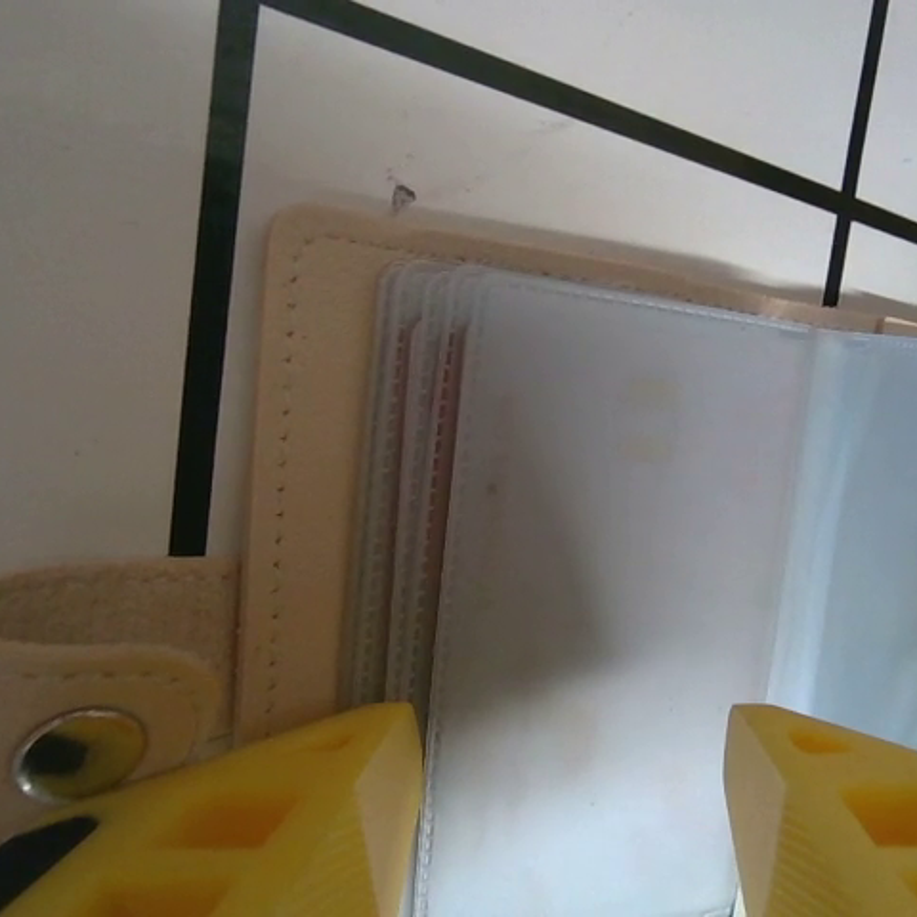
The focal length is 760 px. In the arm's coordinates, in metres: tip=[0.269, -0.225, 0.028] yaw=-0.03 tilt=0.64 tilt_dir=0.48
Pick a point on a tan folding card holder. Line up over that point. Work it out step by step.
Tan folding card holder: pixel (216, 650)
Where the gripper would land: (526, 703)
Gap right in the image ≈ -0.037 m
Gap up in the image ≈ 0.013 m
Image right, in the arm's axes = (cos(yaw), sin(yaw)) = (cos(-0.03), sin(-0.03)) = (1.000, -0.030)
Image up, in the arm's axes = (-sin(yaw), cos(yaw)) = (0.030, 1.000)
Move = gap right × image right + gap up × image up = -0.037 × (1.000, -0.030) + 0.013 × (0.030, 1.000) = (-0.037, 0.014) m
Target = tip + move = (0.269, -0.225) + (-0.037, 0.014) = (0.232, -0.211) m
Distance to move = √((-0.037)² + 0.014²) = 0.040 m
Lined up to begin with (within 0.02 m)? 0.040 ≥ 0.02, so no
